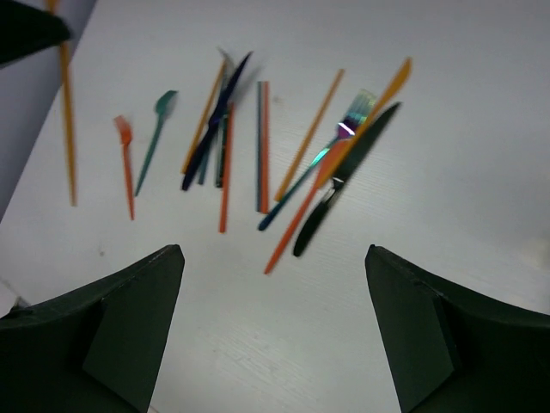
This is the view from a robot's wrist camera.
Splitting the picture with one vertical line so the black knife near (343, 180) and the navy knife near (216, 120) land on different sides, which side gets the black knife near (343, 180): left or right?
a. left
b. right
b
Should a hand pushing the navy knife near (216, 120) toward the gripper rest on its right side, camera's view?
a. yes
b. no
b
